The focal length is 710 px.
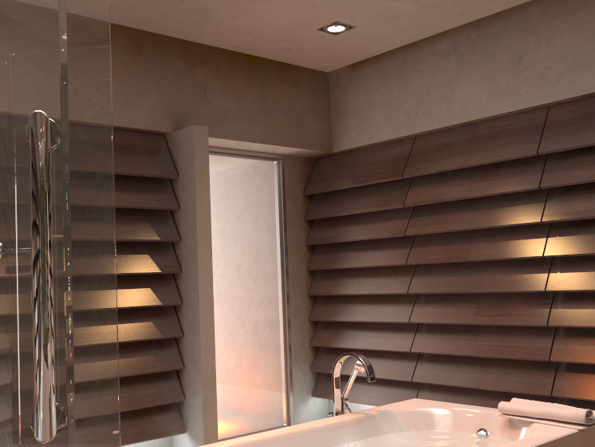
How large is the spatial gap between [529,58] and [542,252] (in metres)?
1.12

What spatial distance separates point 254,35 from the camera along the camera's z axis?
4.16 meters

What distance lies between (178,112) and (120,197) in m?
0.70

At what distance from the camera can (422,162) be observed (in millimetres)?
4560

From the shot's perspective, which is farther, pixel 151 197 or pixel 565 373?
pixel 151 197

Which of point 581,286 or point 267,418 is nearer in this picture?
point 581,286

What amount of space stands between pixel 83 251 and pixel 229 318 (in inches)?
157

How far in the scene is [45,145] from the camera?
86 centimetres

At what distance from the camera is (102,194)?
96 centimetres

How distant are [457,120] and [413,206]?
2.10 feet

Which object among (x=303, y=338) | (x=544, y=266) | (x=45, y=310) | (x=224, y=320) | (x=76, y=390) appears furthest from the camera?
(x=303, y=338)

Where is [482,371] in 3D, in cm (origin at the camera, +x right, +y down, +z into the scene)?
(110, 88, 418)

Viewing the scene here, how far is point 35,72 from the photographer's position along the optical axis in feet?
3.10

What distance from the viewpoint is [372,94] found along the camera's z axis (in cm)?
495

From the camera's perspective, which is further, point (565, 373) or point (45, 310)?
point (565, 373)

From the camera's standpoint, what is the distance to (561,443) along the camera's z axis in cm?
237

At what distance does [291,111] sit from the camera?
16.5ft

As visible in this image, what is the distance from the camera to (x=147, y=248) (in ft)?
13.8

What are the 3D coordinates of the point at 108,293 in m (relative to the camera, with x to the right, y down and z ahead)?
(-0.25, 0.09, 0.95)

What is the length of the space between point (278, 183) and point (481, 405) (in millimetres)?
2146

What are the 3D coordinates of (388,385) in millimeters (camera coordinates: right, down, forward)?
(620, 1103, 4765)

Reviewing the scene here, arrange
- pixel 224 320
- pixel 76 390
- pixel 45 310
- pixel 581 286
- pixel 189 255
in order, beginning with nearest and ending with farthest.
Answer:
pixel 45 310
pixel 76 390
pixel 581 286
pixel 189 255
pixel 224 320

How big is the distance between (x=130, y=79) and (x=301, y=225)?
68.4 inches
